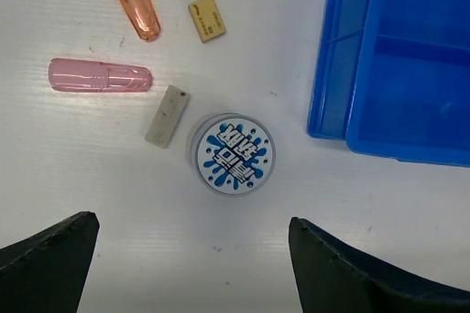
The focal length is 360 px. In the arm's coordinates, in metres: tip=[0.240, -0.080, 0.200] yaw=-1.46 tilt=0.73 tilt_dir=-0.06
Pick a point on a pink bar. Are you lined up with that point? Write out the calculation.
Pink bar: pixel (71, 75)
Going straight down, the gripper lands at: (169, 167)
Error right in the picture ≈ -0.083 m
Error up in the picture ≈ 0.080 m
Picture right, in the arm's axes = (cos(yaw), sin(yaw)) = (cos(-1.46), sin(-1.46)) = (0.111, -0.994)
Picture up, in the arm's axes = (-sin(yaw), cos(yaw)) = (0.994, 0.111)
Move = error right × picture right + error up × picture up = -0.083 × (0.111, -0.994) + 0.080 × (0.994, 0.111) = (0.070, 0.091) m
Goal = tip + move = (0.240, -0.080) + (0.070, 0.091) = (0.310, 0.011) m
Length of the move = √(0.070² + 0.091²) = 0.115 m
Lined up (within 0.02 m)? 0.115 ≥ 0.02, so no
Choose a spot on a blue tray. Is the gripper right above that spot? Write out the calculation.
Blue tray: pixel (406, 83)
Going straight down, the gripper lands at: (169, 167)
Error right in the picture ≈ 0.229 m
Error up in the picture ≈ 0.081 m
Picture right, in the arm's axes = (cos(yaw), sin(yaw)) = (cos(-1.46), sin(-1.46)) = (0.111, -0.994)
Picture up, in the arm's axes = (-sin(yaw), cos(yaw)) = (0.994, 0.111)
Move = error right × picture right + error up × picture up = 0.229 × (0.111, -0.994) + 0.081 × (0.994, 0.111) = (0.106, -0.219) m
Goal = tip + move = (0.240, -0.080) + (0.106, -0.219) = (0.346, -0.299) m
Length of the move = √(0.106² + (-0.219)²) = 0.243 m
Lined up (within 0.02 m)? 0.243 ≥ 0.02, so no
